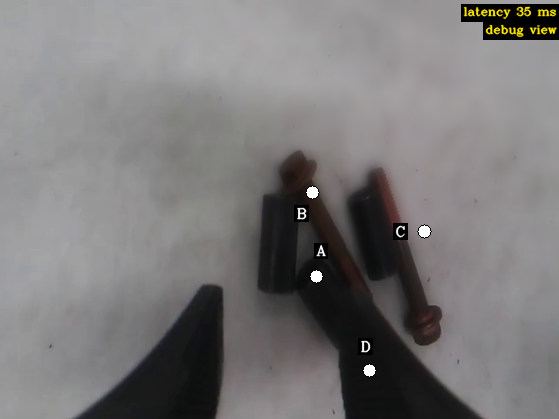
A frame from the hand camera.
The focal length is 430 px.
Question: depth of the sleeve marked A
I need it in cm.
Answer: ~16.1 centimeters

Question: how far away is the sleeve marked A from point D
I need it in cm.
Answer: ~7.1 centimeters

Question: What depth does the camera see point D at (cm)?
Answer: ~9.0 centimeters

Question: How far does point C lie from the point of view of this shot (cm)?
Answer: ~19.5 centimeters

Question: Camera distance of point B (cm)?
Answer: ~16.9 centimeters

